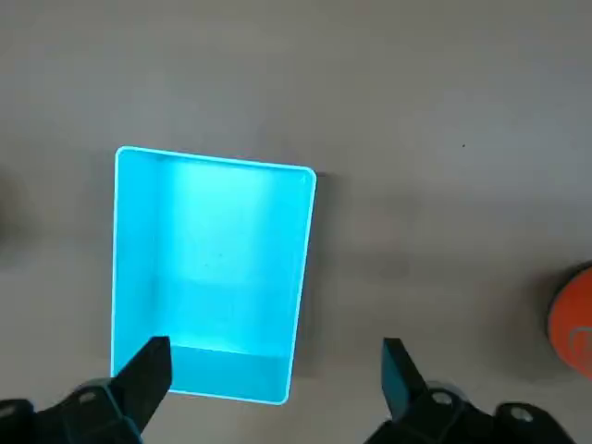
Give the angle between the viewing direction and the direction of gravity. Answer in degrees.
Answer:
10
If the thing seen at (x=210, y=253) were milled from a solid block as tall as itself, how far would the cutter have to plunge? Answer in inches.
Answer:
4.0
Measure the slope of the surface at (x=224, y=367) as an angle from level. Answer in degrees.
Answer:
83
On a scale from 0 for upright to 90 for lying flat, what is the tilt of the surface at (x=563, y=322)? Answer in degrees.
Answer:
4
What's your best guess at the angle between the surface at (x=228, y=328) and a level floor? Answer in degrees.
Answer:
0
